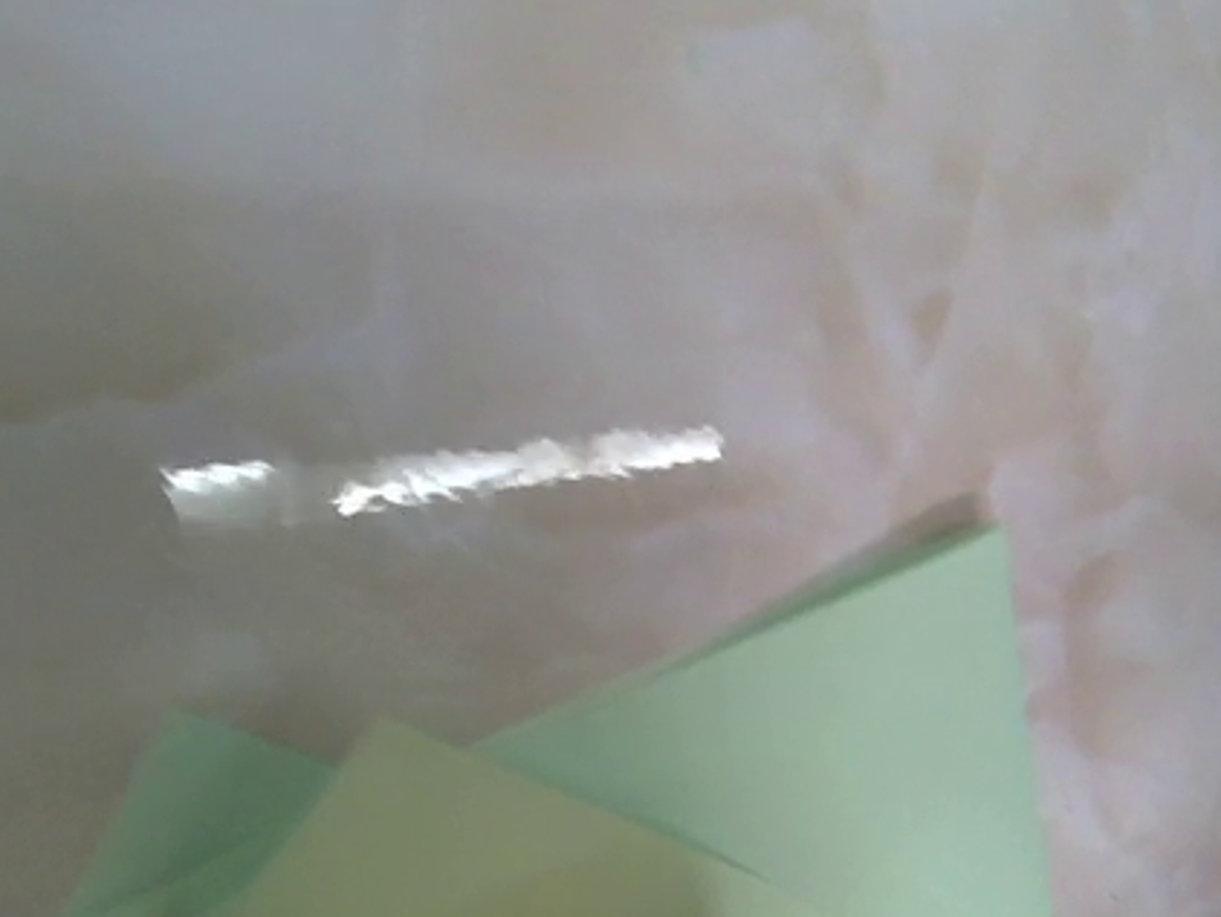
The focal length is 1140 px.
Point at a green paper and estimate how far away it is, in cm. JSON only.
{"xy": [837, 747], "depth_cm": 10.1}
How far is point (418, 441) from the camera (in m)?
0.075
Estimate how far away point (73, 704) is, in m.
0.066
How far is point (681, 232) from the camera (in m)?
0.083
